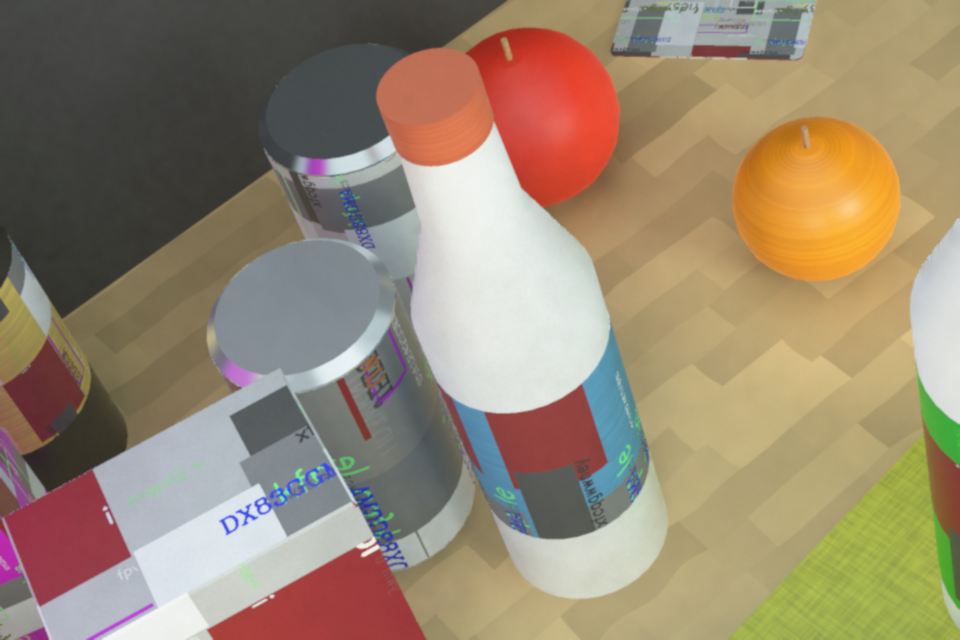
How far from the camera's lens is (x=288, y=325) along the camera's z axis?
2.186ft

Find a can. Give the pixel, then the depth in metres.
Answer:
(352, 385), 0.658 metres

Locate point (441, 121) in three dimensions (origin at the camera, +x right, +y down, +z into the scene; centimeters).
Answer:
(-1.1, -5.5, 55.2)

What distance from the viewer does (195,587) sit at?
1.866 ft

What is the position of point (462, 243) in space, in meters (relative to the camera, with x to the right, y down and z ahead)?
(-0.005, -0.023, 0.590)

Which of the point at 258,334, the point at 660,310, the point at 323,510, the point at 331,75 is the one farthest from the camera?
the point at 660,310

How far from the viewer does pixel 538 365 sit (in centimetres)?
61.5

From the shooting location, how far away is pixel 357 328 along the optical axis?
65.8 centimetres

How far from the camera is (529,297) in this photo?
60.3 centimetres

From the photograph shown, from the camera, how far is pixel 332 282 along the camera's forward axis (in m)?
0.67

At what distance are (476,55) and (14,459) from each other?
9.83 inches

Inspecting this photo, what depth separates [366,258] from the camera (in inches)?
26.64

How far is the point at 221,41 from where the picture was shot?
0.84m

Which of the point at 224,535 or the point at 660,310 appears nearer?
the point at 224,535

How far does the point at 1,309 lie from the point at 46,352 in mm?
34

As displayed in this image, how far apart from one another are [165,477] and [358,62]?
0.679 feet

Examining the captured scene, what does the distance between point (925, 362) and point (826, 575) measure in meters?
0.15

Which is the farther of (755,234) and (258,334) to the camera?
(755,234)
